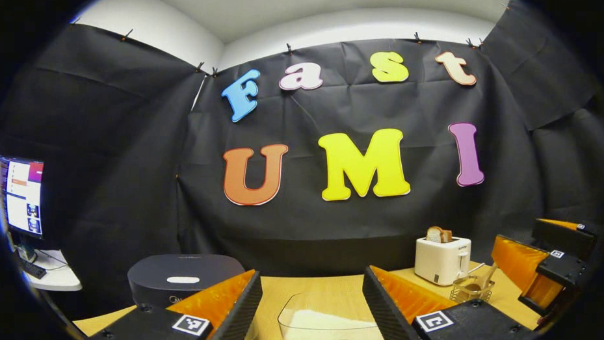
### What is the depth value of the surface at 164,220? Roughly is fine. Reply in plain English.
Roughly 82 centimeters.

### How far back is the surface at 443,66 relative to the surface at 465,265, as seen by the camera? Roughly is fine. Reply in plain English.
Just about 34 centimeters.

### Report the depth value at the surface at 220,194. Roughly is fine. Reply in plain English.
Its depth is about 89 centimeters.

